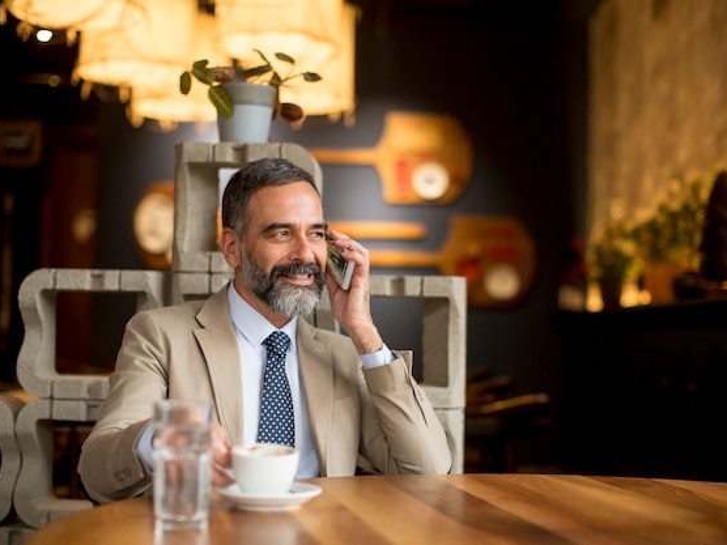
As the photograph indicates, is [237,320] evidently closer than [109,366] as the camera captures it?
Yes

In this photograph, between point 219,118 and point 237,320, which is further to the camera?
point 219,118

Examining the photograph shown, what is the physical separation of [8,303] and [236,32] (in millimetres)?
5996

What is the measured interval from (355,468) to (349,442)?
6 cm

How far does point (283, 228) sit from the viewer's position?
2.60 meters

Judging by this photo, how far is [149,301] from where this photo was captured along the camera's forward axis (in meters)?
3.29

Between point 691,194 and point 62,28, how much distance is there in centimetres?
332

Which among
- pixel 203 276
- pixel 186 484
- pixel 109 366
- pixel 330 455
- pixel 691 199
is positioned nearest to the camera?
pixel 186 484

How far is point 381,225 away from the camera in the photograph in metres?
8.37

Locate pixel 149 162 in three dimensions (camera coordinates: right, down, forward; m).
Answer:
(-1.66, -0.85, 8.52)

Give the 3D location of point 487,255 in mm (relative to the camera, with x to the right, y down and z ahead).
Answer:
(946, -130, 8382)

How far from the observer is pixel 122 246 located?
848 centimetres

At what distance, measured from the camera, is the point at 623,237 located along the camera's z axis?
21.3 feet

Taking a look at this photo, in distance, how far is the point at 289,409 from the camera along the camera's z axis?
8.14ft

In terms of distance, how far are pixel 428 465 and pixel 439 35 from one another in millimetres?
6609

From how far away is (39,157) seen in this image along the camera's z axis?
9715 millimetres

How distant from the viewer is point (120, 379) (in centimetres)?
233

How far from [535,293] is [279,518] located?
7056 millimetres

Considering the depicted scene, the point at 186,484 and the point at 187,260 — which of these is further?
the point at 187,260

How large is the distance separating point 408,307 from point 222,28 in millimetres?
3426

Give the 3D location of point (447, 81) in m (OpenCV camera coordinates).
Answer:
(0.66, -1.49, 8.57)

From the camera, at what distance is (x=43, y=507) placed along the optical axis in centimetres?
323

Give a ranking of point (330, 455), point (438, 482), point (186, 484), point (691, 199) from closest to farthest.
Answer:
point (186, 484), point (438, 482), point (330, 455), point (691, 199)
